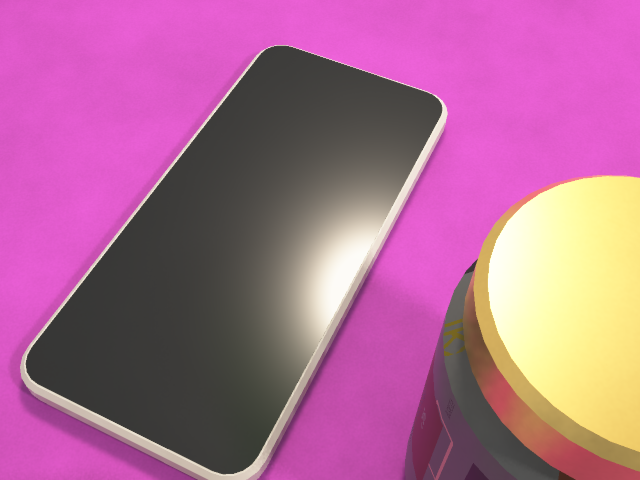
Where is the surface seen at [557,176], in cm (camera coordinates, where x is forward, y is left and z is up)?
(26.4, -8.2, 2.2)

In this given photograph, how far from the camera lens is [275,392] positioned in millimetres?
207

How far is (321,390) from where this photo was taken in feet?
0.710

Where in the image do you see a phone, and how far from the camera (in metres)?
[239,266], 0.231 metres

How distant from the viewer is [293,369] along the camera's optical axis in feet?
0.693

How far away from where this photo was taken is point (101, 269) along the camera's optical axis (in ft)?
0.752

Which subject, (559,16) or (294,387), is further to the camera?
(559,16)

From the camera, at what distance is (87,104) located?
281 mm

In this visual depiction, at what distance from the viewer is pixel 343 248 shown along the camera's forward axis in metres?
0.235

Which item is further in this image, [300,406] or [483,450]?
[300,406]

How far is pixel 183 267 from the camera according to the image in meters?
0.230

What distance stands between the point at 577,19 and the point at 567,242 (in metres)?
0.212

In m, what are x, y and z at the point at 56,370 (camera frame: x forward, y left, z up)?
(0.210, 0.073, -0.036)

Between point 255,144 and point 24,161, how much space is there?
0.081 m

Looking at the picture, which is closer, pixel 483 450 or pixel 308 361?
pixel 483 450

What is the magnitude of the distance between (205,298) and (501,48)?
16.1 cm

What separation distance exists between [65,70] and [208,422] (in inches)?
6.26

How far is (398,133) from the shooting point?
10.36 inches
